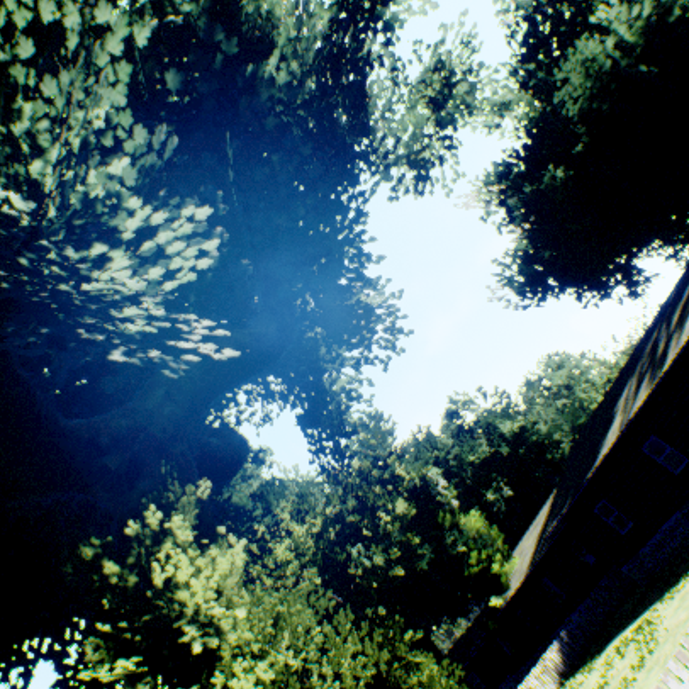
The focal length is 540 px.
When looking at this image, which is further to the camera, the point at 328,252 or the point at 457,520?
the point at 457,520

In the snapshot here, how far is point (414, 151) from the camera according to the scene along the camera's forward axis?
24353 mm

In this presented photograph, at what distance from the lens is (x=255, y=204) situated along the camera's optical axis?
22921 millimetres

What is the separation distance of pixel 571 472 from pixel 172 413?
75.3 ft

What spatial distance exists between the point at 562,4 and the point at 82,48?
124 ft

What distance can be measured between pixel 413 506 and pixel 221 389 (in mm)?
31195

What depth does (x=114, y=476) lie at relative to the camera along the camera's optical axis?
14.4 meters

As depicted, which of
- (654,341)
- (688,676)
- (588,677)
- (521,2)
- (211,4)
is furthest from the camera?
(521,2)

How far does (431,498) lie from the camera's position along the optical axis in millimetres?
47829

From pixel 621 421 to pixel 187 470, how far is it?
1850 centimetres

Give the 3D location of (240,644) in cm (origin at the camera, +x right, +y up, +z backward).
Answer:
(-144, -403, -765)

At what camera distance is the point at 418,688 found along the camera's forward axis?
21.6 m

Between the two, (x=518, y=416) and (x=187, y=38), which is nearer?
(x=187, y=38)

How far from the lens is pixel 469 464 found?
56432 millimetres

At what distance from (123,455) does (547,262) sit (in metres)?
30.1

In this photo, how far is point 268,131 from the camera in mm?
18147

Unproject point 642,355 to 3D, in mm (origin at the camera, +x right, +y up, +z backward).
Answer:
(13803, -402, -25691)

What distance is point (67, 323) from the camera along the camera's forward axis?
1039cm

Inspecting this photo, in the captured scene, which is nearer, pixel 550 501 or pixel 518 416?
pixel 550 501

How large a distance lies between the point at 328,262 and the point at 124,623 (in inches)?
814

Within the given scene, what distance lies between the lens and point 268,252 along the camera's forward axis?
18.3 metres

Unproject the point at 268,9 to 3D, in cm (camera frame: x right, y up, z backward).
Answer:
(-322, 1418, -2189)

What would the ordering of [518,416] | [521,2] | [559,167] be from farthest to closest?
1. [518,416]
2. [521,2]
3. [559,167]
